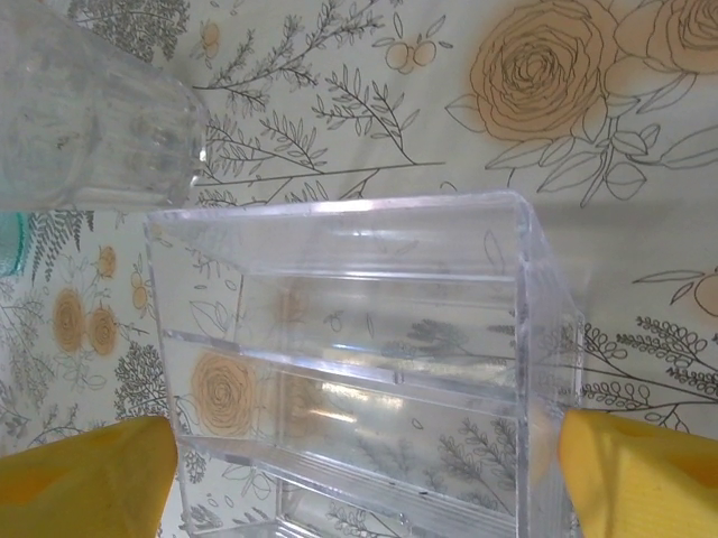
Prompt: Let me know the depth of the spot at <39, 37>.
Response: 14.0 centimeters.

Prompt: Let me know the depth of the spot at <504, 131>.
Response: 13.1 centimeters.

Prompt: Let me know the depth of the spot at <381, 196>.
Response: 15.3 centimeters.

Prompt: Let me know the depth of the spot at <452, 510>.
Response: 13.7 centimeters.

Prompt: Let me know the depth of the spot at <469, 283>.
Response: 13.5 centimeters.

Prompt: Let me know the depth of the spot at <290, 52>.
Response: 17.7 centimeters.

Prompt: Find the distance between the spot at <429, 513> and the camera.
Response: 14.0 centimeters.

